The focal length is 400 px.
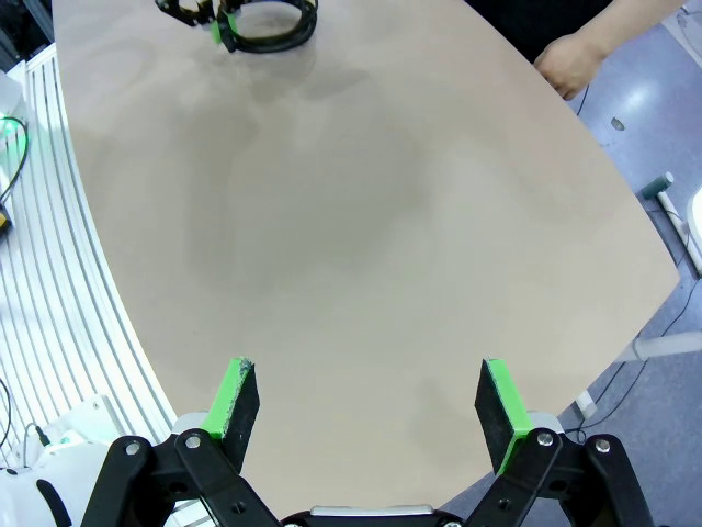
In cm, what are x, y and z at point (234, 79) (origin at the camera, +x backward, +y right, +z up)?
(-43.7, -14.8, 23.8)

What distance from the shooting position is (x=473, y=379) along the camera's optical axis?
1.200 ft

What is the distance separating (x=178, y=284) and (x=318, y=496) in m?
0.248

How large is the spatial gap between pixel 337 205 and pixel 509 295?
0.200 m

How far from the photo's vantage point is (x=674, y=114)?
1609mm

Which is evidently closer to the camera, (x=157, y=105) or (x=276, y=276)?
(x=276, y=276)

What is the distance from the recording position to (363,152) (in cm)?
41.9

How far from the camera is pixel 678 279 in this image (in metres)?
0.407

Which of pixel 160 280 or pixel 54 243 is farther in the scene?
pixel 54 243

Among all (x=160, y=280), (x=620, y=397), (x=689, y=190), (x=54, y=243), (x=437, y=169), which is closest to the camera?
(x=160, y=280)

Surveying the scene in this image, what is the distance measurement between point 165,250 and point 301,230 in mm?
145

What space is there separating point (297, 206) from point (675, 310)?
1.756 meters

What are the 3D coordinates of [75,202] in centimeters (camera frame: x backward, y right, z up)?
(-54.3, -46.4, 11.6)

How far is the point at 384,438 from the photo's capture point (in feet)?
1.143

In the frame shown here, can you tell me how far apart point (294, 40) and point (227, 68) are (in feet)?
0.301

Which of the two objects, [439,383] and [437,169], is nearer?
[439,383]

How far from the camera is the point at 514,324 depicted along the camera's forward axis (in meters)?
0.381

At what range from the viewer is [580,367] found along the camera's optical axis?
1.224ft

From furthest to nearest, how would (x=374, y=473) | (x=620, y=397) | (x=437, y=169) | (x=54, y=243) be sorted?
(x=620, y=397) > (x=54, y=243) > (x=437, y=169) > (x=374, y=473)

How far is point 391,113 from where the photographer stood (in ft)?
1.423

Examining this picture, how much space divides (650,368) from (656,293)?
3.995ft

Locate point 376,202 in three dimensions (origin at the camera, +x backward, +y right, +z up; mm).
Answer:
(-405, 23, 72)

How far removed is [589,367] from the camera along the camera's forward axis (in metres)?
0.374
